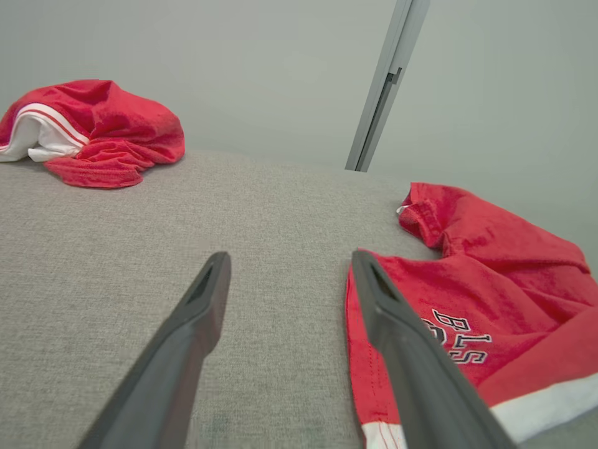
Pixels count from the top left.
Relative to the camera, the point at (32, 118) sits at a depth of 27.5 cm.
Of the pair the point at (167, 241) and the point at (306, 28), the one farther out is the point at (306, 28).
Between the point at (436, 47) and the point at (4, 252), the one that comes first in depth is the point at (4, 252).
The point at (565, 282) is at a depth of 24.9 cm.
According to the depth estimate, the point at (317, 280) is 24.3 cm from the camera.
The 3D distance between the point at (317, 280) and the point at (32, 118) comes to 29.8 cm.
